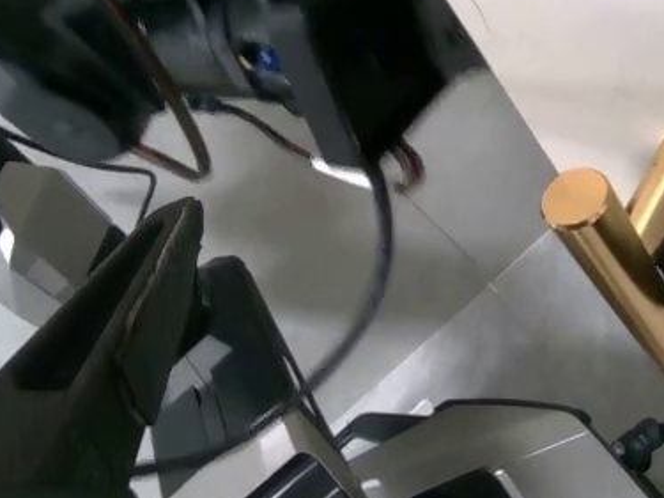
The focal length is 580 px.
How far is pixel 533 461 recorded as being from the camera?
2.247 feet

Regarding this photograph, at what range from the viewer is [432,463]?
30.10 inches

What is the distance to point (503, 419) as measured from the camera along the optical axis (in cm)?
73.7

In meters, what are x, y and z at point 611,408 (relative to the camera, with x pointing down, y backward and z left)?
(0.206, -0.728, -0.361)

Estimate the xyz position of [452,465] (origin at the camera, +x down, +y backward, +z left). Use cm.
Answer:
(27.8, -74.7, -15.6)

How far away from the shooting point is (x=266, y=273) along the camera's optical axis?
2.860 feet

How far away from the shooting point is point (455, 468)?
0.741 metres

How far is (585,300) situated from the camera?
2.663 feet

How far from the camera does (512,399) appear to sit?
2.498 ft

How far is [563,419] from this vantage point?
0.687 m

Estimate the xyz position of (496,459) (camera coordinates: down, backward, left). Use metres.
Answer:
(0.261, -0.712, -0.204)

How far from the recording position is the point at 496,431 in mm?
732
